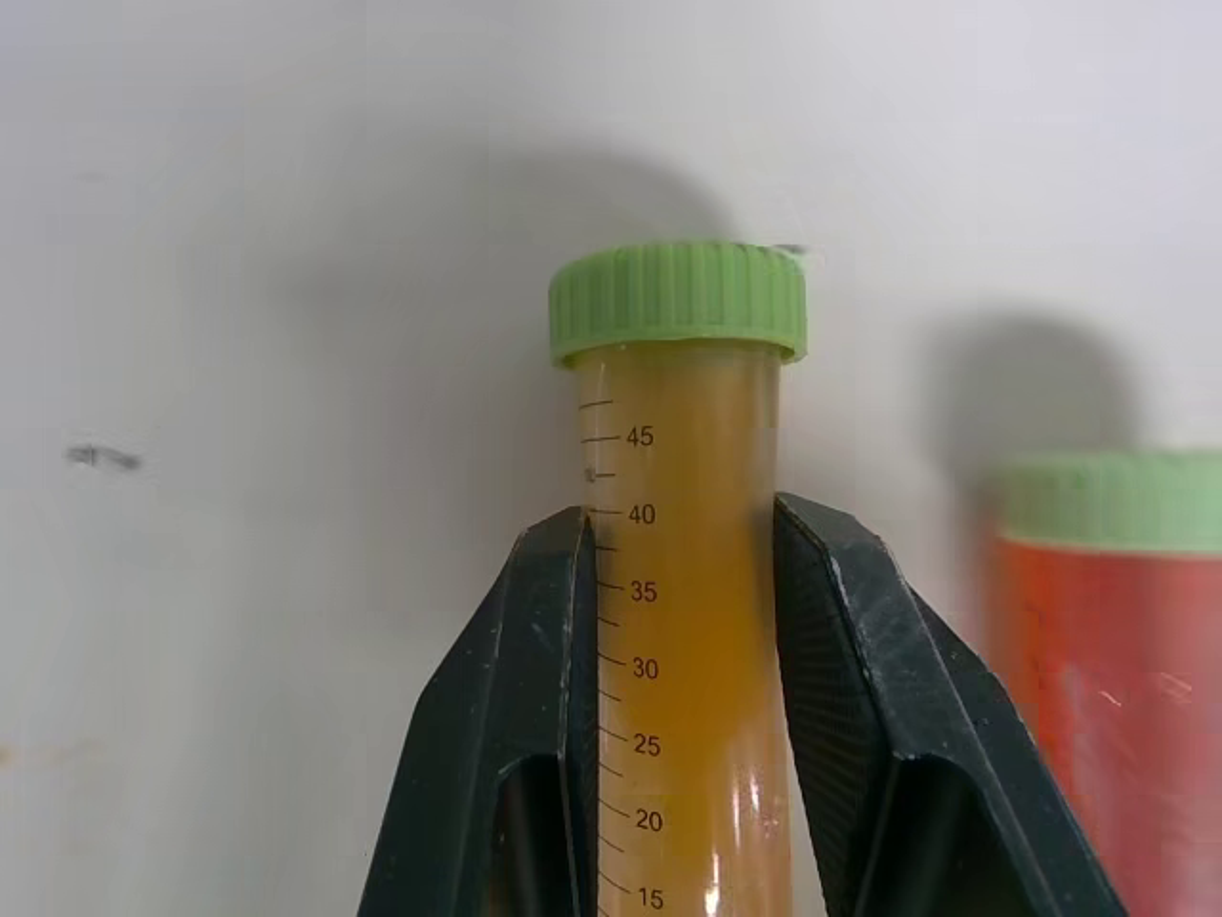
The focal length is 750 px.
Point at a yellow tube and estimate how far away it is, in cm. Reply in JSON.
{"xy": [676, 415], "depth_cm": 8.8}
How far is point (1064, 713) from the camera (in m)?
0.099
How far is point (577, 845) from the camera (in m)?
0.063
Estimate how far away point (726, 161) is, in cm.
11.3
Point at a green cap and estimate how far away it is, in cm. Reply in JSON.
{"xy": [669, 291], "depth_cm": 8.4}
